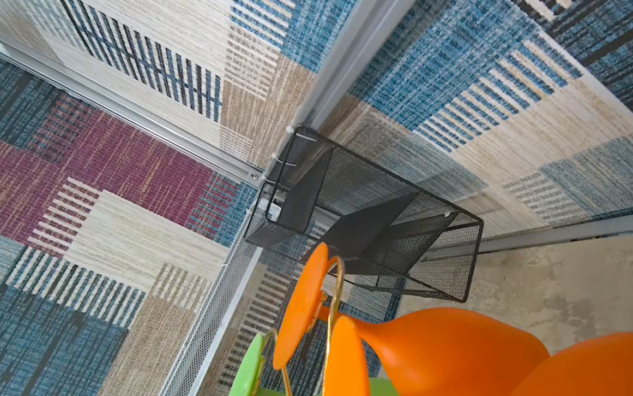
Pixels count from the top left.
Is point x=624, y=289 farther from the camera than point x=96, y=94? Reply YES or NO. NO
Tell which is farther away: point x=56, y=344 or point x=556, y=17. point x=56, y=344
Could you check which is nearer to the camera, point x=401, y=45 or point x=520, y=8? point x=520, y=8
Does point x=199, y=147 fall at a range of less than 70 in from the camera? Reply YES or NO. YES
